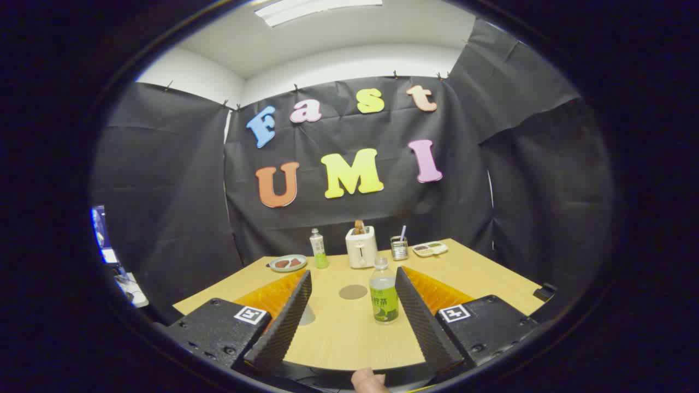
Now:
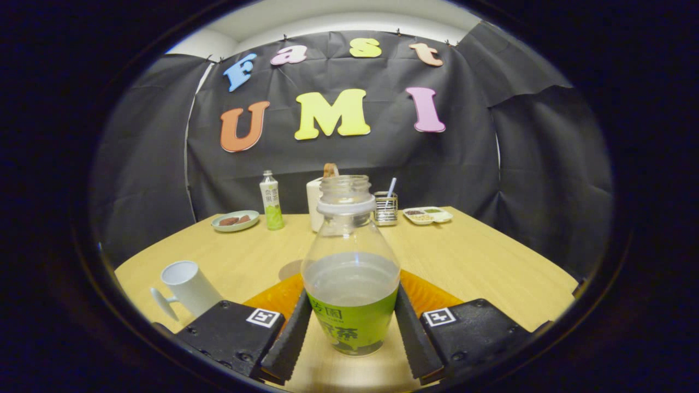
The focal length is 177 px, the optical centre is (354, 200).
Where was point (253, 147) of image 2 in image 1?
[291, 204]
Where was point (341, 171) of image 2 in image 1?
[365, 223]
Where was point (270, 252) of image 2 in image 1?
[329, 283]
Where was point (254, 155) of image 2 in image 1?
[291, 209]
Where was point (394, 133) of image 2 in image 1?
[402, 187]
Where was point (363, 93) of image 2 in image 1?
[375, 152]
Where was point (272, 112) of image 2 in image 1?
[302, 173]
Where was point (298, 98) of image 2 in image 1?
[322, 159]
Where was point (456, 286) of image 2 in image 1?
hidden
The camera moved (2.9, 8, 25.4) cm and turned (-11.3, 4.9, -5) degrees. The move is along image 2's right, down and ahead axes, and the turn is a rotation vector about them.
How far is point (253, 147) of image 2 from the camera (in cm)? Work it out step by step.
Match in image 1: (291, 204)
Lens distortion: too large to triangulate
Estimated depth ≈ 70.9 cm
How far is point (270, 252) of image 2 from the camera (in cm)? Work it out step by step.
Match in image 1: (329, 283)
Lens distortion: too large to triangulate
Estimated depth ≈ 36.3 cm
